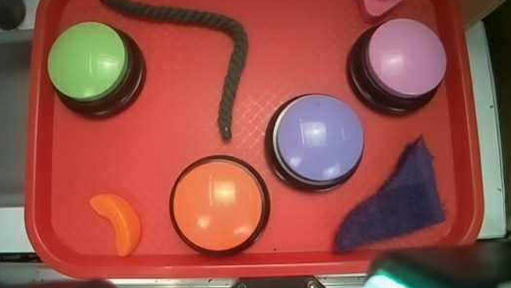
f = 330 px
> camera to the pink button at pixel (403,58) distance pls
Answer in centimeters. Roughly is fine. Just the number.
26
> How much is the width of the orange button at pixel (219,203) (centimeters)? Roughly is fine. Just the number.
8
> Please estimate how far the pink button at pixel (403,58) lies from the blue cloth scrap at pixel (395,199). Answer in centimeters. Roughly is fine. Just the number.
12
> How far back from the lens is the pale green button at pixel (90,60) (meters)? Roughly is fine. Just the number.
0.27
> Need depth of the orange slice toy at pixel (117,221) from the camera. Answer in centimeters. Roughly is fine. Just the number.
27
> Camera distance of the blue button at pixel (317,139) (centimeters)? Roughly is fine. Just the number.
26
